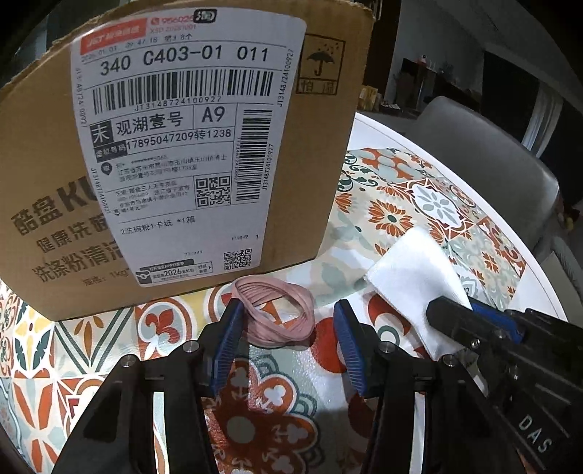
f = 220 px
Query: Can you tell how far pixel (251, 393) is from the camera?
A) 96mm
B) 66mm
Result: A)
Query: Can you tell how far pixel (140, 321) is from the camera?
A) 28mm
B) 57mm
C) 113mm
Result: C)
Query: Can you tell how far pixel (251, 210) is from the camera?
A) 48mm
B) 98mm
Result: B)
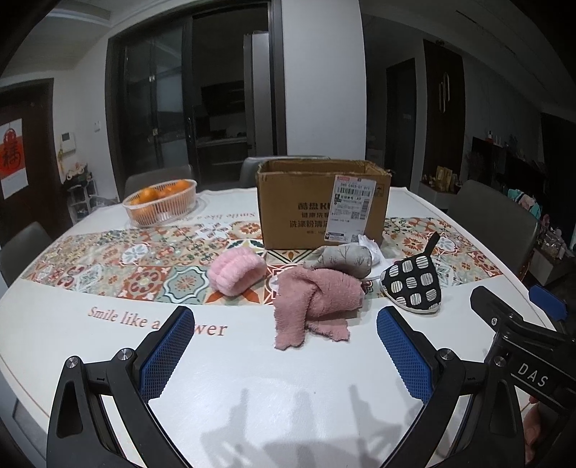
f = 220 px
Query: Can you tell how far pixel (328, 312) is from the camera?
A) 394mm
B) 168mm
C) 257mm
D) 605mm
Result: C)
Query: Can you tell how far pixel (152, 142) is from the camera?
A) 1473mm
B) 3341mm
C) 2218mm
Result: A)
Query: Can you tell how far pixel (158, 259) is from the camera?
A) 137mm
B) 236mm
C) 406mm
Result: C)
